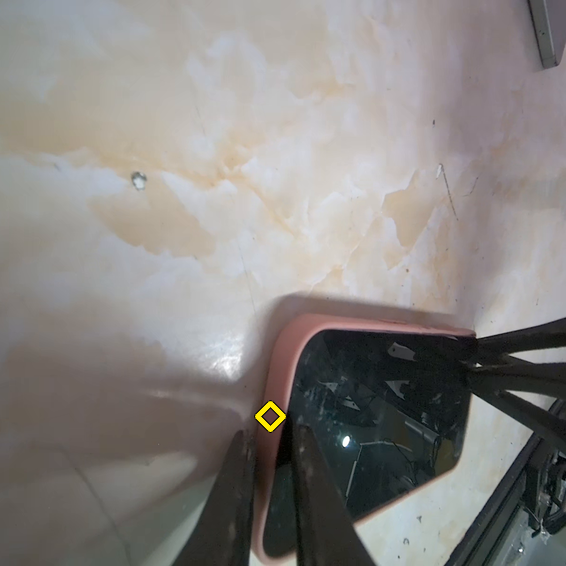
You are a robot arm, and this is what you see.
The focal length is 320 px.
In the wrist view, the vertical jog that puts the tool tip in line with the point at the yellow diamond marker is 0.010 meters up.
